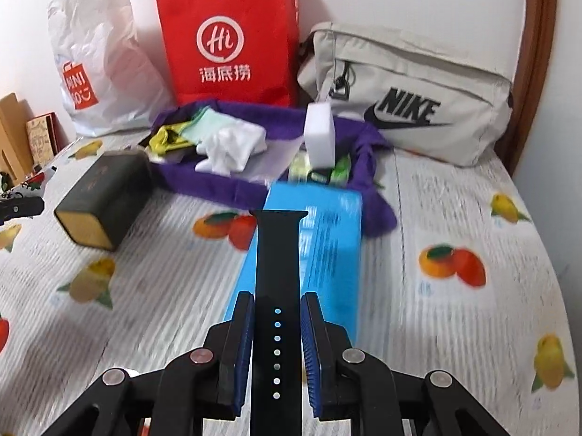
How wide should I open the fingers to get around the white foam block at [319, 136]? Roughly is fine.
3 cm.
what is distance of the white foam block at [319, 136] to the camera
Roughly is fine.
30 cm.
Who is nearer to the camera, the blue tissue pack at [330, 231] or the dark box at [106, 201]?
The blue tissue pack.
